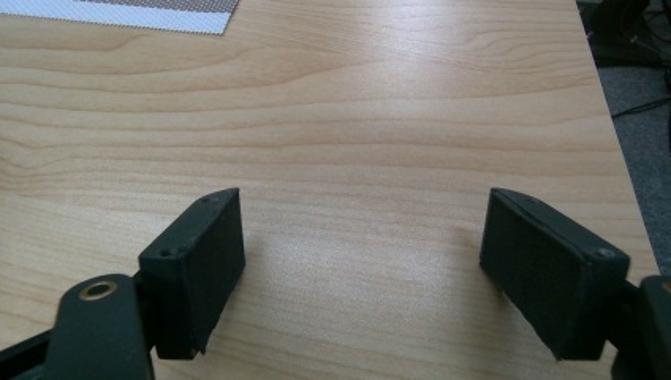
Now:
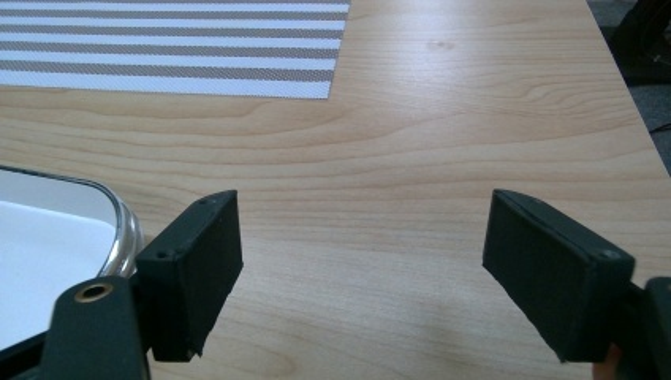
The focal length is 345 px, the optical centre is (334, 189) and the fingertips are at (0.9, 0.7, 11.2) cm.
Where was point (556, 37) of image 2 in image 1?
out of view
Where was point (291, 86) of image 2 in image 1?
[181, 16]
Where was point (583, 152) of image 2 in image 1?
[524, 115]
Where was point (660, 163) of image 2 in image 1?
[613, 135]
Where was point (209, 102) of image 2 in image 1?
[71, 30]
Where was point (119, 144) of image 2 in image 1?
out of view
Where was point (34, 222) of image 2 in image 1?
out of view
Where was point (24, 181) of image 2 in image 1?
out of view
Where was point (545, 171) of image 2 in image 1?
[475, 136]
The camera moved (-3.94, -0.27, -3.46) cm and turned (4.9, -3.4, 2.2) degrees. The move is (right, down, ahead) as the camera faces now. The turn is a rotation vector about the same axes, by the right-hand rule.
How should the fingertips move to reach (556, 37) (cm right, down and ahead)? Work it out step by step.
Same point in image 1: out of view, so can't triangulate
Depth ≈ 21.5 cm
Right of the camera = (x − centre x) × depth ÷ focal length = (556 − 334) × 21.5 ÷ 345 = 13.8 cm
Down from the camera = (y − centre y) × depth ÷ focal length = (37 − 189) × 21.5 ÷ 345 = -9.5 cm
From the fingertips = (right, down, depth) − fingertips = (13.8, -9.5, 21.5) − (0.9, 0.7, 11.2) = (12.9, -10.2, 10.3) cm
Between the fingers? no
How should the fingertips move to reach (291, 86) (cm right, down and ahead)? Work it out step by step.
Same point in image 1: (181, 16)
Lens distortion: small
Without the rotation = (181, 16) rotated by (-4.9, 3.4, -2.2) degrees = (204, 60)
Disparity in x = 204 − 291 = -87 px
Pixels from centre = 204 − 334 = -130 px
Depth = (focal length × move right − pixels from centre × move ahead) ÷ disparity = (345 × (-3.94) − (-130) × (-3.46)) ÷ (-87) = (-1359.3 − 449.8) ÷ (-87) = -1809.1 ÷ (-87) = 20.8 cm
Right of the camera = (x − centre x) × depth ÷ focal length = (291 − 334) × 20.8 ÷ 345 = -2.6 cm
Down from the camera = (y − centre y) × depth ÷ focal length = (86 − 189) × 20.8 ÷ 345 = -6.2 cm
From the fingertips = (right, down, depth) − fingertips = (-2.6, -6.2, 20.8) − (0.9, 0.7, 11.2) = (-3.5, -6.9, 9.6) cm
Between the fingers? no
